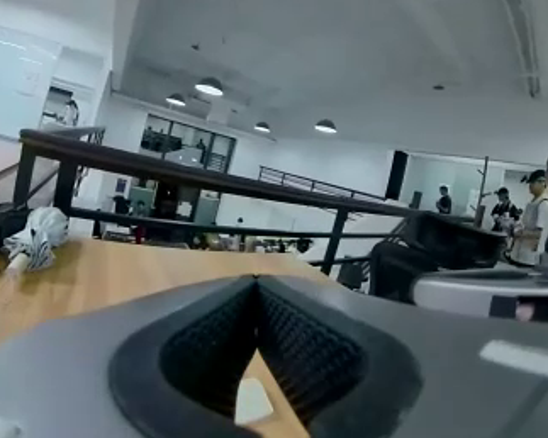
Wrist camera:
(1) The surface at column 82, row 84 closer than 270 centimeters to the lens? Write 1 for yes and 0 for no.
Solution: 0
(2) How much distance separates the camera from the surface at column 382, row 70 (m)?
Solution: About 3.959 meters
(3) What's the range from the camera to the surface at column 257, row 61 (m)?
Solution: About 4.471 meters
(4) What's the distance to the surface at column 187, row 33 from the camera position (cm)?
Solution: About 366.5 centimeters
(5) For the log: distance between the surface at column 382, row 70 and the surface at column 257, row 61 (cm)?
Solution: About 249.1 centimeters
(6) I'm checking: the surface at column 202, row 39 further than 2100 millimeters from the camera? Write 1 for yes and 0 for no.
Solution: 1
